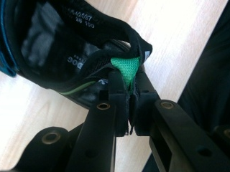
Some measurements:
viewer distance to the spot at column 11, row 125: 16.8 centimeters
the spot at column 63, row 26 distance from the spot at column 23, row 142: 13.3 centimeters
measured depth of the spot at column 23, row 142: 17.1 centimeters
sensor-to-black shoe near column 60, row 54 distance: 14.7 centimeters
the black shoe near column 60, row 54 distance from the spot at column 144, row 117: 10.3 centimeters
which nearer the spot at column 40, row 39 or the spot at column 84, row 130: the spot at column 84, row 130
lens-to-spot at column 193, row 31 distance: 16.1 centimeters
